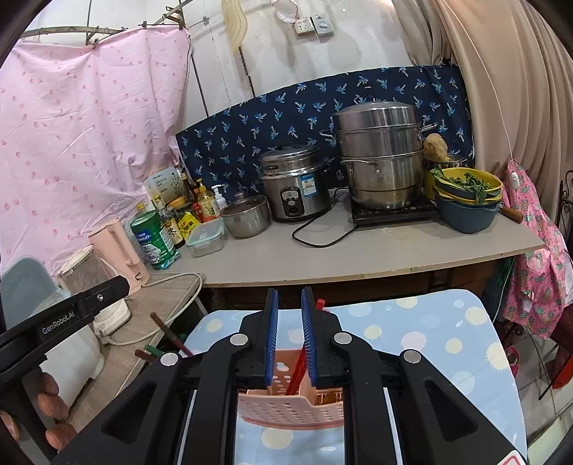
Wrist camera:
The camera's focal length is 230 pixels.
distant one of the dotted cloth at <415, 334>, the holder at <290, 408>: dotted cloth
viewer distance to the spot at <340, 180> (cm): 101.2
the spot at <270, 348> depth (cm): 7.5
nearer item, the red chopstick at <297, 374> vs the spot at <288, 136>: red chopstick at <297, 374>
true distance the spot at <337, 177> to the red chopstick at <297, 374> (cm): 90.8
